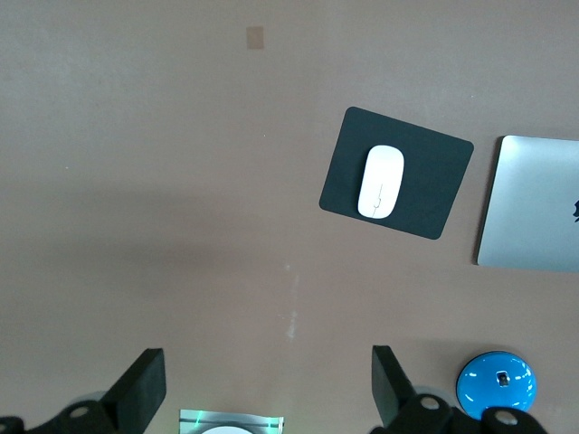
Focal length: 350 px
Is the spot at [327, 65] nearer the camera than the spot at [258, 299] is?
yes

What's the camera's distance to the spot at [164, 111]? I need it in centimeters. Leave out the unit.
52

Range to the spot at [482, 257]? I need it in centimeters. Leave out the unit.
57

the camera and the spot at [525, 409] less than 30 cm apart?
no

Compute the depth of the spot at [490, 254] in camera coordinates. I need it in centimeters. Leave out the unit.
57

